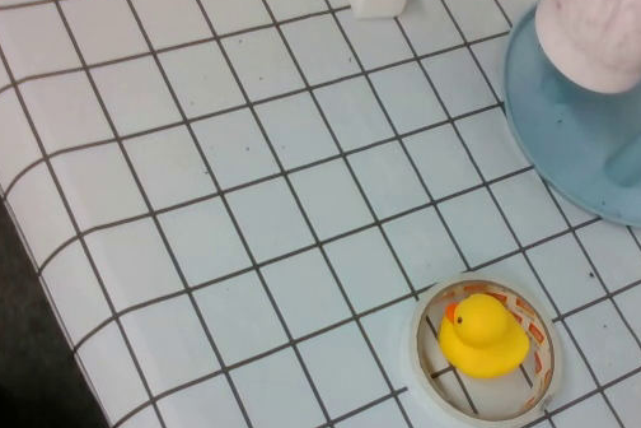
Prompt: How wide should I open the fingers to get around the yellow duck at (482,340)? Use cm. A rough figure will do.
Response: About 4 centimeters.

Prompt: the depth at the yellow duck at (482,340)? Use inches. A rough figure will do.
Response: 16 inches or so.

